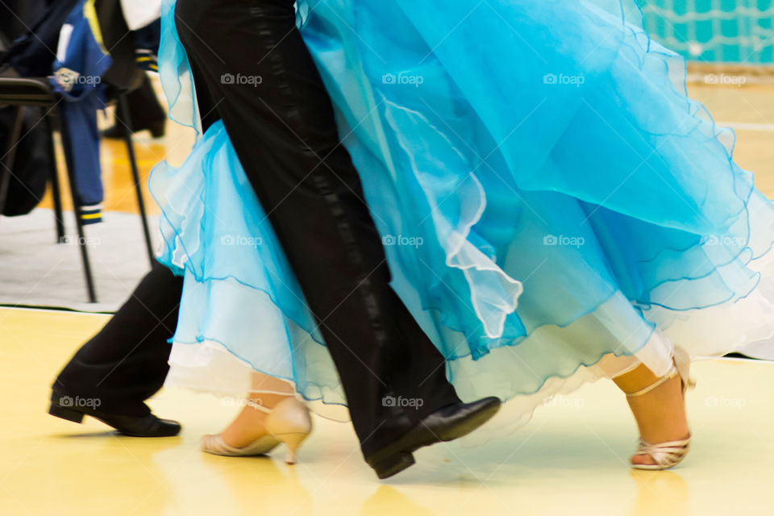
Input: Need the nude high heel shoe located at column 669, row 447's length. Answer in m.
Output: Based on the photo, the length of the nude high heel shoe located at column 669, row 447 is estimated at 0.21 m.
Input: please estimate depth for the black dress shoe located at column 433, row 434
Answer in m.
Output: The black dress shoe located at column 433, row 434 is at a depth of 2.64 m.
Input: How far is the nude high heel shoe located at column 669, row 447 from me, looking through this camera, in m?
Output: The camera is separated from the nude high heel shoe located at column 669, row 447 by 2.87 m.
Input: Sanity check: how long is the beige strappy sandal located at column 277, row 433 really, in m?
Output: Judging from the image, the beige strappy sandal located at column 277, row 433 is about 0.21 m long.
